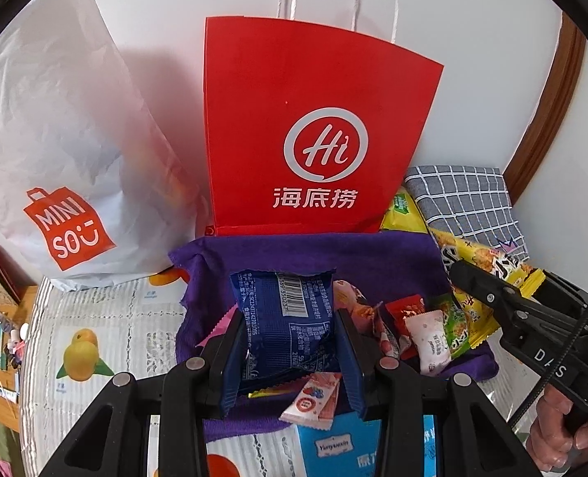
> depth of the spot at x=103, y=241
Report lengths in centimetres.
Looks like 19.5 cm.
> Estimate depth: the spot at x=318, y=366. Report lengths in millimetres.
About 98 mm.
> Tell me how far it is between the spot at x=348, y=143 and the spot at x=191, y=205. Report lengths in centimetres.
It comes to 18.5 cm.
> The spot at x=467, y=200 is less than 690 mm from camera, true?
yes
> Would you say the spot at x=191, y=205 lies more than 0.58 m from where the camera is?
no
